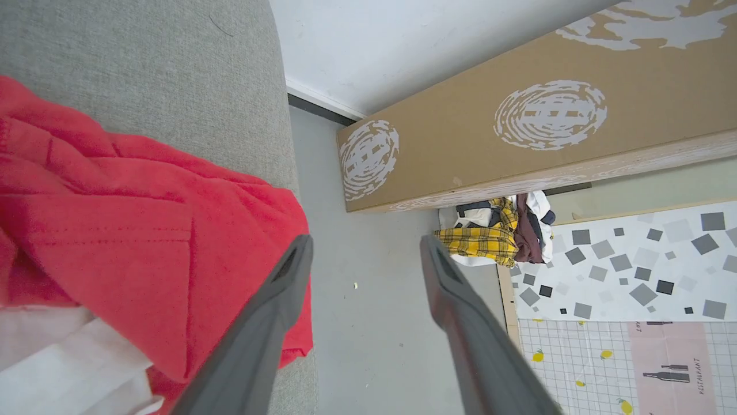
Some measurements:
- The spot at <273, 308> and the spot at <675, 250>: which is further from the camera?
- My answer is the spot at <675, 250>.
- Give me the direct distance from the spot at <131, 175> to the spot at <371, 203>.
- Estimated: 586 mm.
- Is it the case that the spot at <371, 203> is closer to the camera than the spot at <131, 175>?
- No
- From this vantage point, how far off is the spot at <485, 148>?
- 580 mm from the camera.
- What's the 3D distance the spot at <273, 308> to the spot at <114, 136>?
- Close to 152 mm.
